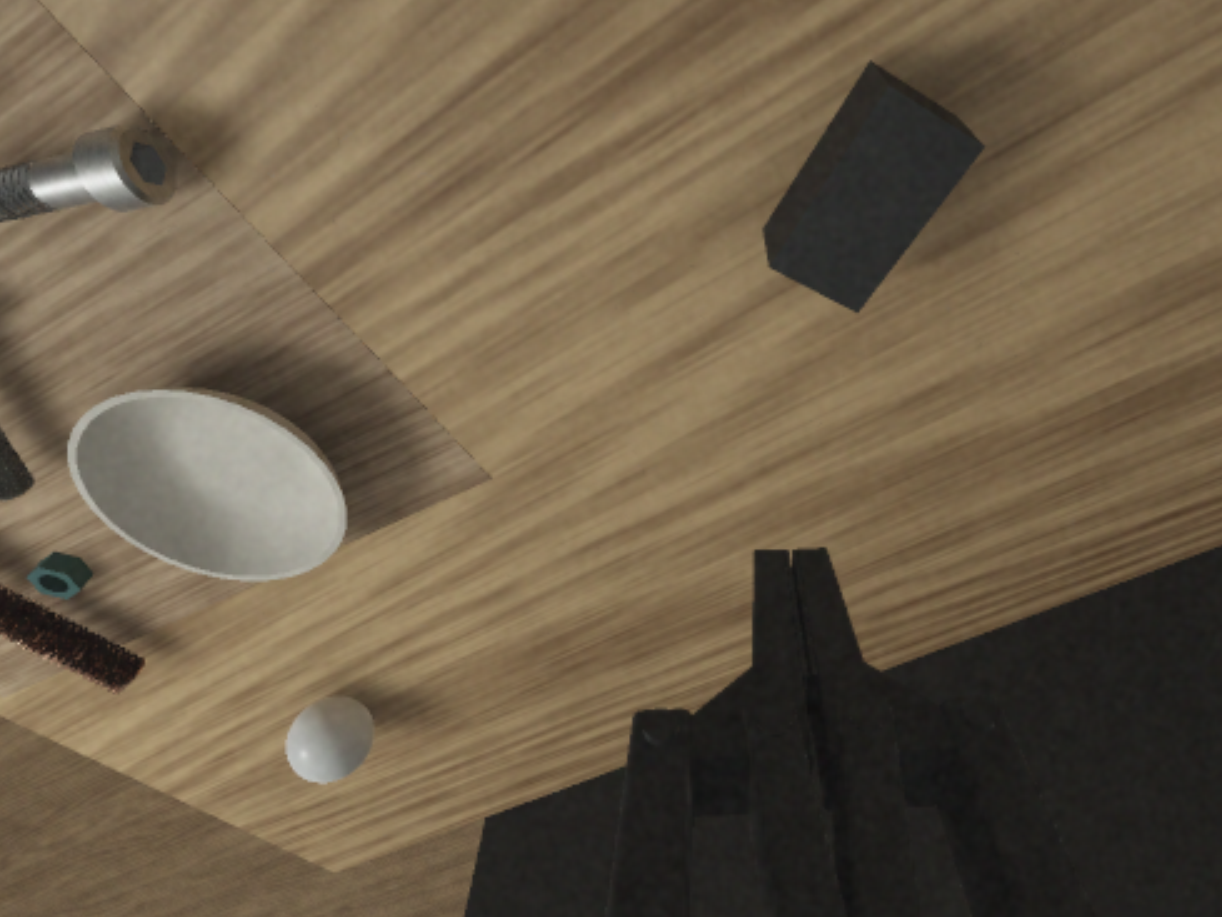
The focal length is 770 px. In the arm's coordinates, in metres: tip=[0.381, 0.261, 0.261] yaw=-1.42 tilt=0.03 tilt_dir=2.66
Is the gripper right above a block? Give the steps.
Block: pixel (868, 188)
Going straight down, the gripper lands at: (743, 209)
Gap right in the image ≈ 0.036 m
Gap up in the image ≈ 0.018 m
Image right, in the arm's axes = (cos(yaw), sin(yaw)) = (cos(-1.42), sin(-1.42)) = (0.150, -0.989)
Image up, in the arm's axes = (-sin(yaw), cos(yaw)) = (0.989, 0.150)
Move = gap right × image right + gap up × image up = 0.036 × (0.150, -0.989) + 0.018 × (0.989, 0.150) = (0.023, -0.033) m
Goal = tip + move = (0.381, 0.261) + (0.023, -0.033) = (0.404, 0.228) m
Length of the move = √(0.023² + (-0.033)²) = 0.040 m
Lined up (within 0.02 m)? 0.040 ≥ 0.02, so no
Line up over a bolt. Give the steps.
Bolt: pixel (81, 176)
Going straight down, the gripper lands at: (743, 209)
Gap right in the image ≈ -0.201 m
Gap up in the image ≈ 0.024 m
Image right, in the arm's axes = (cos(yaw), sin(yaw)) = (cos(-1.42), sin(-1.42)) = (0.150, -0.989)
Image up, in the arm's axes = (-sin(yaw), cos(yaw)) = (0.989, 0.150)
Move = gap right × image right + gap up × image up = -0.201 × (0.150, -0.989) + 0.024 × (0.989, 0.150) = (-0.006, 0.202) m
Goal = tip + move = (0.381, 0.261) + (-0.006, 0.202) = (0.375, 0.463) m
Length of the move = √((-0.006)² + 0.202²) = 0.202 m
Lined up to begin with (within 0.02 m)? 0.202 ≥ 0.02, so no
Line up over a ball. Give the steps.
Ball: pixel (331, 738)
Going straight down, the gripper lands at: (743, 209)
Gap right in the image ≈ -0.212 m
Gap up in the image ≈ -0.270 m
Image right, in the arm's axes = (cos(yaw), sin(yaw)) = (cos(-1.42), sin(-1.42)) = (0.150, -0.989)
Image up, in the arm's axes = (-sin(yaw), cos(yaw)) = (0.989, 0.150)
Move = gap right × image right + gap up × image up = -0.212 × (0.150, -0.989) + (-0.270) × (0.989, 0.150) = (-0.299, 0.169) m
Goal = tip + move = (0.381, 0.261) + (-0.299, 0.169) = (0.082, 0.430) m
Length of the move = √((-0.299)² + 0.169²) = 0.343 m
Lined up to begin with (within 0.02 m)? 0.343 ≥ 0.02, so no
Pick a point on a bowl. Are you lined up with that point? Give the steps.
Bowl: pixel (208, 483)
Going straight down, the gripper lands at: (743, 209)
Gap right in the image ≈ -0.228 m
Gap up in the image ≈ -0.117 m
Image right, in the arm's axes = (cos(yaw), sin(yaw)) = (cos(-1.42), sin(-1.42)) = (0.150, -0.989)
Image up, in the arm's axes = (-sin(yaw), cos(yaw)) = (0.989, 0.150)
Move = gap right × image right + gap up × image up = -0.228 × (0.150, -0.989) + (-0.117) × (0.989, 0.150) = (-0.150, 0.208) m
Goal = tip + move = (0.381, 0.261) + (-0.150, 0.208) = (0.231, 0.469) m
Length of the move = √((-0.150)² + 0.208²) = 0.256 m
Lined up (within 0.02 m)? 0.256 ≥ 0.02, so no
